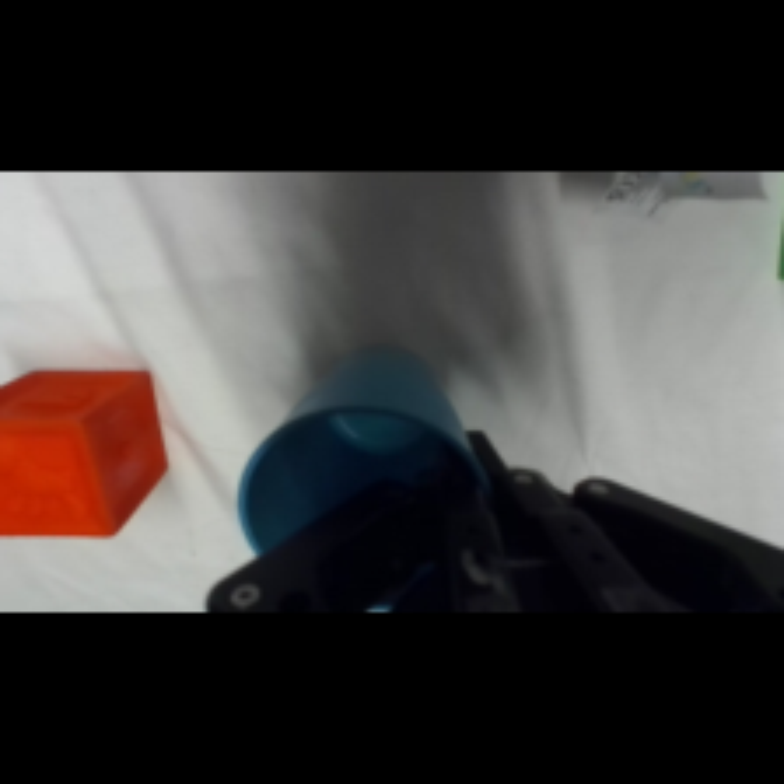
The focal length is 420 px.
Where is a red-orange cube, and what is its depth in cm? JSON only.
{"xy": [78, 453], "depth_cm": 16.5}
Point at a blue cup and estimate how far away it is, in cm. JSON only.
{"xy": [323, 446], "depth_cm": 18.2}
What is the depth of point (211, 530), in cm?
23.9
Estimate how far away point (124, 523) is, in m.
0.183
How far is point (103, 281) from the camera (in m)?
0.188
